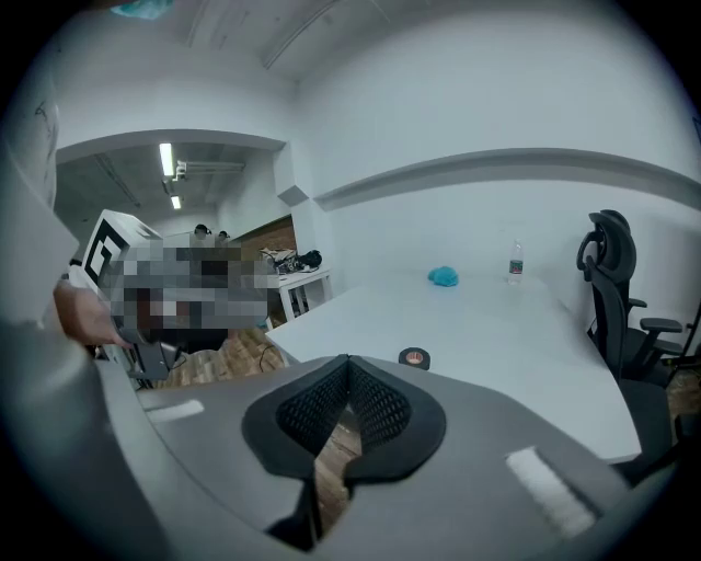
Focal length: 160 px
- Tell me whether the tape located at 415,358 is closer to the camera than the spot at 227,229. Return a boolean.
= True
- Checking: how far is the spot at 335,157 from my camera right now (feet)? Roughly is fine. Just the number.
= 4
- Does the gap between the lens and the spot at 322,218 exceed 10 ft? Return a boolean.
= False
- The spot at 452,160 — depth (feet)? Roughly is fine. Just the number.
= 3
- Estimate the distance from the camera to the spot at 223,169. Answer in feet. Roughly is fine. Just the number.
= 9
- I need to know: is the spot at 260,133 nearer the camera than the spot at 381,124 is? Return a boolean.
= False
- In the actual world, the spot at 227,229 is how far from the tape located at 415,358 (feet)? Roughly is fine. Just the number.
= 19
